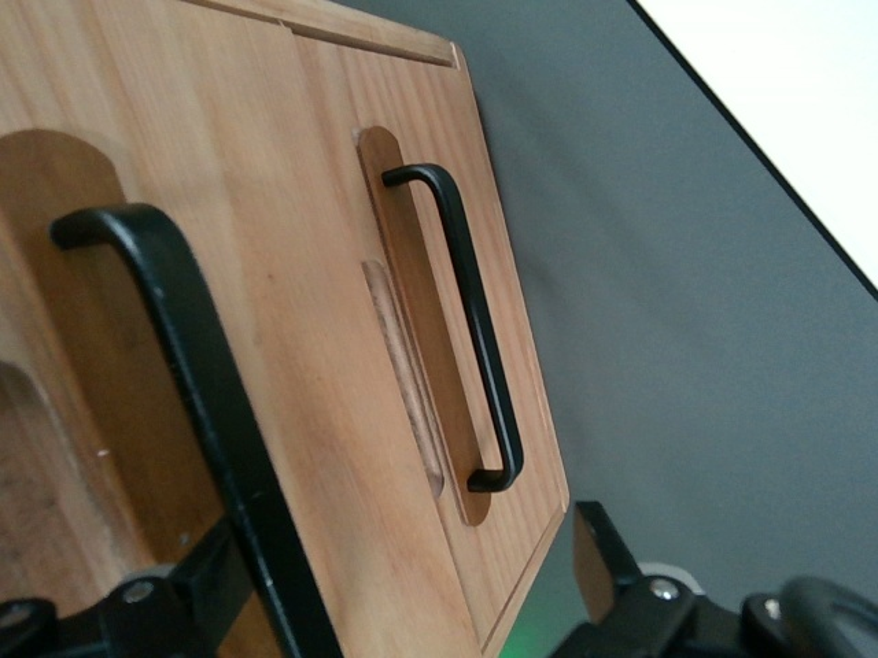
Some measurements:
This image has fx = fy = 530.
Should the TCP slide left or right to align with the handle at column 144, row 236?
Left!
vertical offset, wrist-cam image, gripper line to the handle at column 144, row 236
Measure in metres.
0.078 m up in the tool frame.
